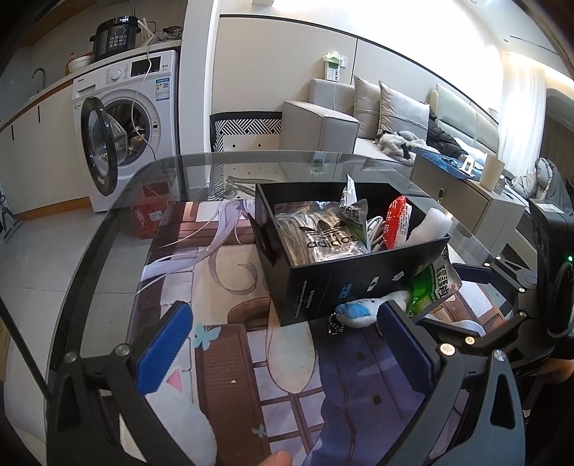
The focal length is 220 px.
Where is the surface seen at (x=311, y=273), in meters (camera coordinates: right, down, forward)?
(0.017, 0.023, 0.141)

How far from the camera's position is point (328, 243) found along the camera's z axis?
0.18 metres

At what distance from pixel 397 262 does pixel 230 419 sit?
0.18m

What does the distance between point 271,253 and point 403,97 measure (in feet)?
5.18

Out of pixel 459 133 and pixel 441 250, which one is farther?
pixel 459 133

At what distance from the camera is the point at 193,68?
728 mm

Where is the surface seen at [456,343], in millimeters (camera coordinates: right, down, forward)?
(120, 74, 107)

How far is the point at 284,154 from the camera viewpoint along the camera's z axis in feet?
1.85

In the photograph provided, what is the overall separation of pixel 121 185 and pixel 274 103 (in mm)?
1162

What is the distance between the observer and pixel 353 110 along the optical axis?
1.38m

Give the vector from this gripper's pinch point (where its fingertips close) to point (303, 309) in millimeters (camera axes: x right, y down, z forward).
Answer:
(14, 22, 38)

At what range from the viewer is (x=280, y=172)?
1.570 ft

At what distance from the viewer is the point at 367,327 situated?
18.2cm

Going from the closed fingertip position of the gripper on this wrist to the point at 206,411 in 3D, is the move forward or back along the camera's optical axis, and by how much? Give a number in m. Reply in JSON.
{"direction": "back", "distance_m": 0.019}

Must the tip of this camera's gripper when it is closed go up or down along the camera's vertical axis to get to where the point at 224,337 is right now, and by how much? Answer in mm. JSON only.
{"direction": "down", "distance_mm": 47}

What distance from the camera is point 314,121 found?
3.029ft

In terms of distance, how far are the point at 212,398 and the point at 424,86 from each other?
243.8 centimetres

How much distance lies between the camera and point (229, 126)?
1.41 meters

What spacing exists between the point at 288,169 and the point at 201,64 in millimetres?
789

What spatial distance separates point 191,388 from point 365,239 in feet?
0.60

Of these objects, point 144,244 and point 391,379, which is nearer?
point 391,379

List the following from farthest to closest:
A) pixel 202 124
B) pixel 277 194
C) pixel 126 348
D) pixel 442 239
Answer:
pixel 202 124 > pixel 277 194 > pixel 442 239 > pixel 126 348

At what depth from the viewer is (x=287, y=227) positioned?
0.22 metres

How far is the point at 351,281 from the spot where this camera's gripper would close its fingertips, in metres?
0.06

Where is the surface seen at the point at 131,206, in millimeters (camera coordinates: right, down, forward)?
(-259, -54, 303)

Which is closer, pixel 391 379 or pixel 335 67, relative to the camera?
pixel 391 379

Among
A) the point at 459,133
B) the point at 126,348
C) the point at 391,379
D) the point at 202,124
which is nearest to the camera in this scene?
the point at 126,348
